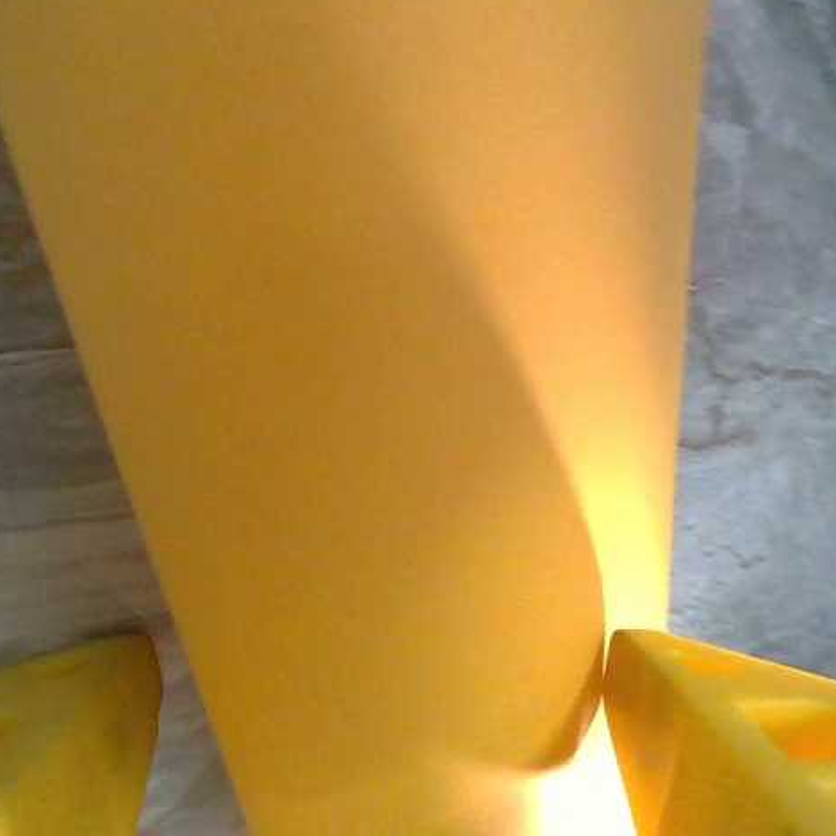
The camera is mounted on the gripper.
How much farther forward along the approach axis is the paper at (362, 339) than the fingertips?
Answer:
About 1.7 cm.
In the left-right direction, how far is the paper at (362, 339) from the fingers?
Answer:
0.2 cm left, roughly.
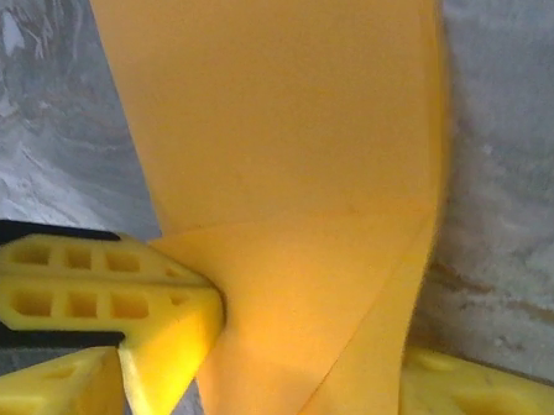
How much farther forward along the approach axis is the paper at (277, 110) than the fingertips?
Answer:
About 4.1 cm.
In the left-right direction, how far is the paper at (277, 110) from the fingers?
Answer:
0.8 cm right, roughly.
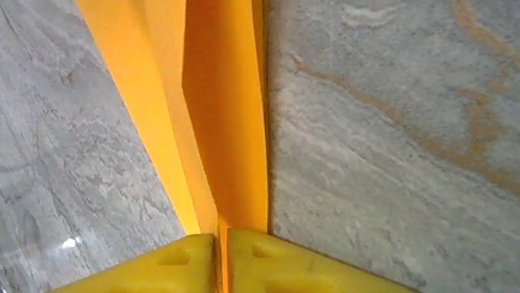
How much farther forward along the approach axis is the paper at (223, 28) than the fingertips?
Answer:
About 1.5 cm.
